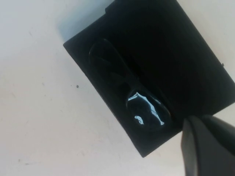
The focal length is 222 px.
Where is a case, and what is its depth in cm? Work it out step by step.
Location: (183, 48)
Edges: (108, 6), (186, 116)
Span in pixels = sqrt((186 - 108)**2 + (116 - 6)**2) = 135 px
Physical span ~ 16.0 cm
Distance = focal length * physical span / span in pixels = 222 * 16.0 / 135 = 26.3 cm
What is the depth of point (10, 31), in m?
0.310
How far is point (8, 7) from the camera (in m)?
0.311
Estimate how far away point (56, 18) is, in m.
0.308
